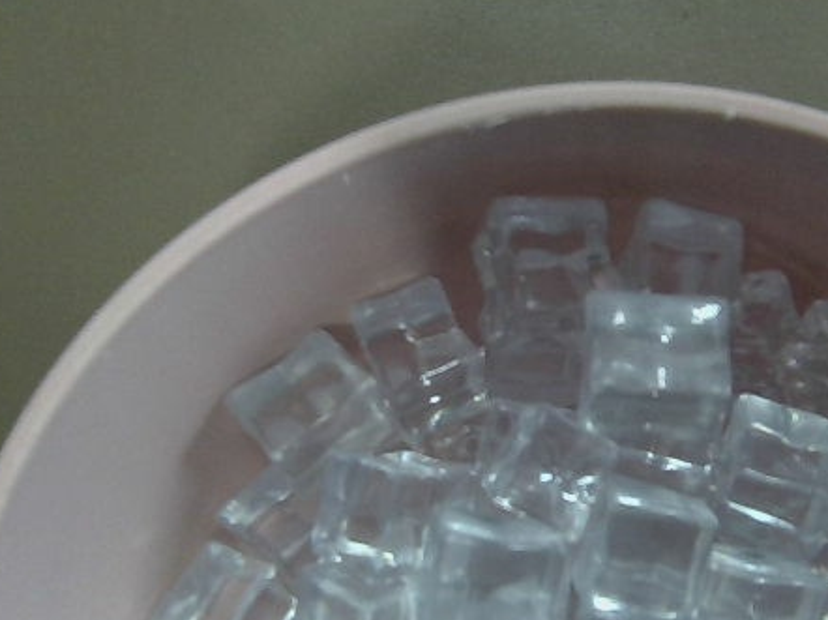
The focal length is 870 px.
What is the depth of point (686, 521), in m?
0.163
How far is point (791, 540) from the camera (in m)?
0.170
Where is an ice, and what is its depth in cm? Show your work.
Pixel: (656, 394)
Opposite edges: (585, 372), (729, 382)
Size in pixels = √((729 − 585)² + (382 − 372)²) = 144 px
Physical size ≈ 2.6 cm
Depth = focal length × physical size / size in pixels = 870 × 2.6 / 144 = 15.7 cm
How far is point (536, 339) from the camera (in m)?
0.167
